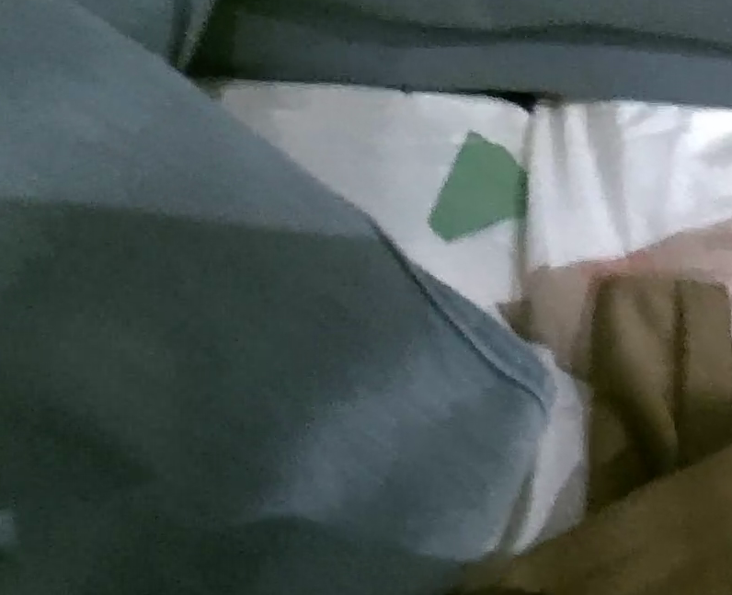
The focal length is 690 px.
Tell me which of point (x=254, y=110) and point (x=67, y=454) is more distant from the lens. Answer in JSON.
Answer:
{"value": "point (x=254, y=110)"}
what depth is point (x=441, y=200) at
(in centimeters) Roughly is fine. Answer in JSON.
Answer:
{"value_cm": 23}
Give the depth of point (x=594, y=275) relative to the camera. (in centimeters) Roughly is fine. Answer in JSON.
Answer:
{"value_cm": 23}
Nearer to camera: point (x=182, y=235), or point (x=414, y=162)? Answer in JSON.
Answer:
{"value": "point (x=182, y=235)"}
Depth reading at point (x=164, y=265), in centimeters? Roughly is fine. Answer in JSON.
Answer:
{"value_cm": 12}
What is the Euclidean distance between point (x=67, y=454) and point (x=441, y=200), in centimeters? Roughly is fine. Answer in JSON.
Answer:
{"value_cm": 16}
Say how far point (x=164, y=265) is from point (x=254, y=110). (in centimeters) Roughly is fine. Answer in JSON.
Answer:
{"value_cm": 13}
